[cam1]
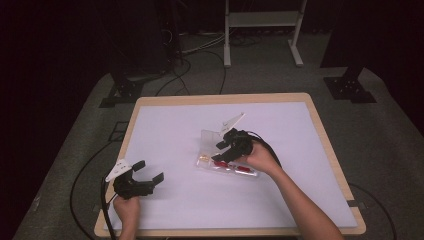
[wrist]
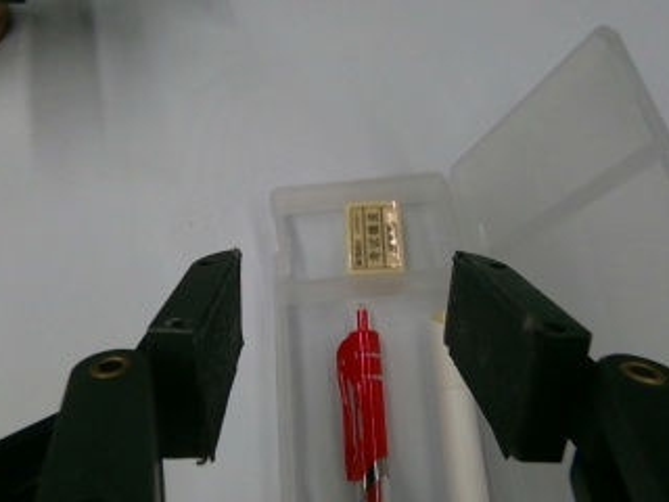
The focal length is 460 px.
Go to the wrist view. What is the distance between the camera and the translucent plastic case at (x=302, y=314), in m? 0.182m
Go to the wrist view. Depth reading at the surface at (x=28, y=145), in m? 0.225m
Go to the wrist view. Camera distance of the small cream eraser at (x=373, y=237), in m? 0.180m
